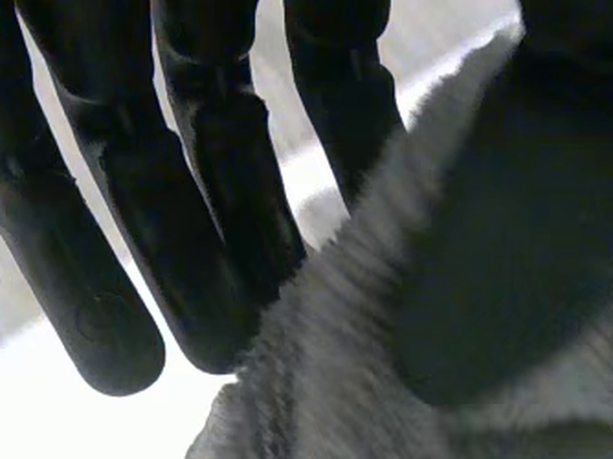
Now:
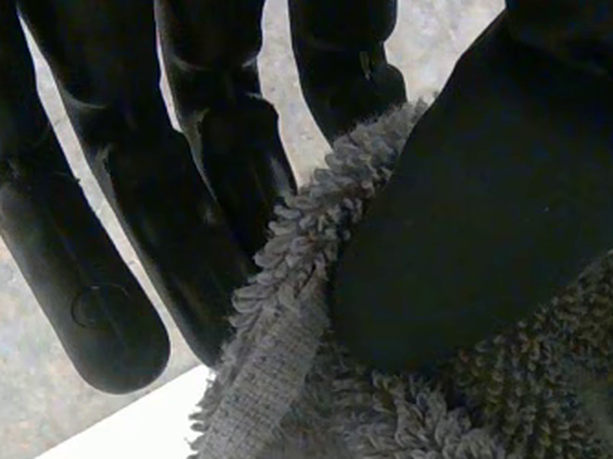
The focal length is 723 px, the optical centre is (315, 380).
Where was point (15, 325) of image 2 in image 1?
out of view
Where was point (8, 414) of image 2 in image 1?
out of view
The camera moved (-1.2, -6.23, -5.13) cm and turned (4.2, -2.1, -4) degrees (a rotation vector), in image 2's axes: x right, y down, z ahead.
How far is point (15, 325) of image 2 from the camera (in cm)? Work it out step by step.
Match in image 1: out of view, so can't triangulate
Estimated depth ≈ 67.7 cm
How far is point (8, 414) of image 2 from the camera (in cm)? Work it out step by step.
Match in image 1: out of view, so can't triangulate
Estimated depth ≈ 69.6 cm
